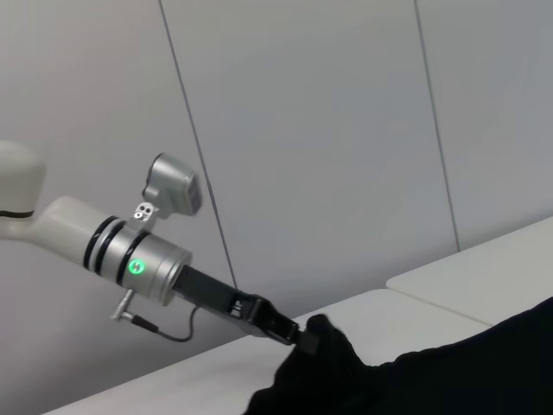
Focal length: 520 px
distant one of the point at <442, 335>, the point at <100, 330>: point at <100, 330>
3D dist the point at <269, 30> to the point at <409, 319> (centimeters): 45
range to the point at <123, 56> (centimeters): 72
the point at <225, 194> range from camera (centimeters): 78
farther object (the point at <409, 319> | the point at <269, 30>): point at <269, 30>
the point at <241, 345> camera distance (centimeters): 71
